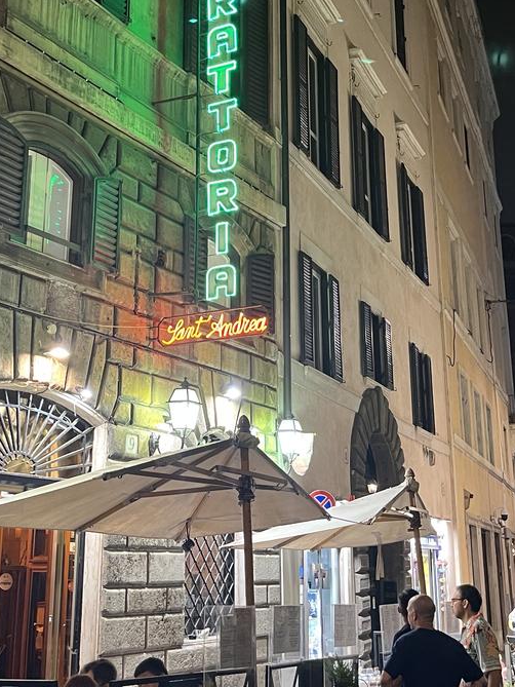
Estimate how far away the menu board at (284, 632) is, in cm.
781.6
